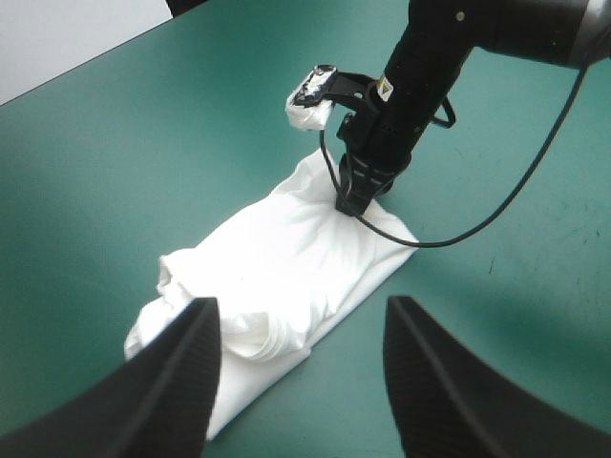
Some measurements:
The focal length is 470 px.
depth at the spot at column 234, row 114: 58 cm.
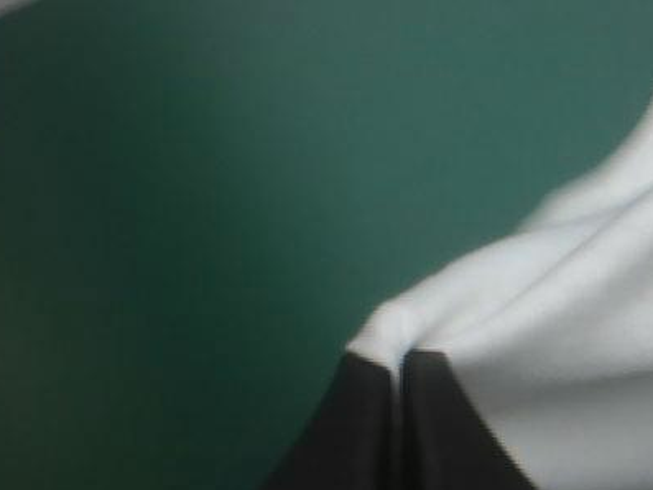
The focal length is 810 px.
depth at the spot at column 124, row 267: 50 cm.
